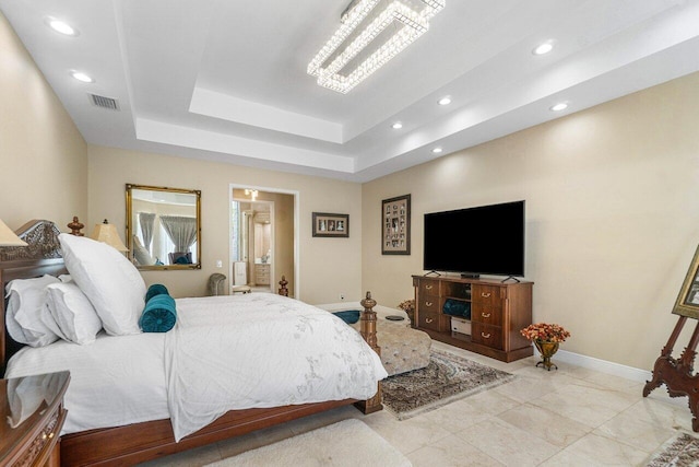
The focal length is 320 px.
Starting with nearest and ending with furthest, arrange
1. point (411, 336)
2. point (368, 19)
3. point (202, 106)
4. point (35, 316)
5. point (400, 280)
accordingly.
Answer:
point (35, 316) < point (368, 19) < point (411, 336) < point (202, 106) < point (400, 280)

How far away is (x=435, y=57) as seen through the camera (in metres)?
3.16

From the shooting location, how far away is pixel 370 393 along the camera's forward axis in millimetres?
2203

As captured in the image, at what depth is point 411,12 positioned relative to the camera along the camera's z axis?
228 centimetres

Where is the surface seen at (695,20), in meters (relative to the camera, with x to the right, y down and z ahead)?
(2.37, -1.46, 2.20)

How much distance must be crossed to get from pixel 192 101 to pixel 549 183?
4.27 metres

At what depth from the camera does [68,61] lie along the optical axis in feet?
8.10

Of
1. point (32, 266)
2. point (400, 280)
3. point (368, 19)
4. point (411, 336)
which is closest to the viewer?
point (32, 266)

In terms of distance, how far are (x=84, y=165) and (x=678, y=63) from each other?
6.21 meters

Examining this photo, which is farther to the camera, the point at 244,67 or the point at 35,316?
the point at 244,67

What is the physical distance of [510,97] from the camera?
3.31 metres

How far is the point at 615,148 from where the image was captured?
3098 millimetres

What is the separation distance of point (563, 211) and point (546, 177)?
0.43 m

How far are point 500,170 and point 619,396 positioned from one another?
8.62 feet

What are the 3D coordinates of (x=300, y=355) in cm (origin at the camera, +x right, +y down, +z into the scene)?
(-30, 76, 198)

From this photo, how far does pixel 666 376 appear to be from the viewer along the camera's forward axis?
2398 mm

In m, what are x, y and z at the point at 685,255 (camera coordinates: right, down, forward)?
(2.82, 0.18, 2.68)

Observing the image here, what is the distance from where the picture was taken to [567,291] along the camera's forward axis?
3424mm

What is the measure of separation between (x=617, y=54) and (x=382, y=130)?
2492 mm

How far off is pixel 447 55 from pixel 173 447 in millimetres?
3719

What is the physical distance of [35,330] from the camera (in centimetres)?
158

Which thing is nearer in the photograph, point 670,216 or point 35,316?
point 35,316

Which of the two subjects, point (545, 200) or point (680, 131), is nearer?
point (680, 131)
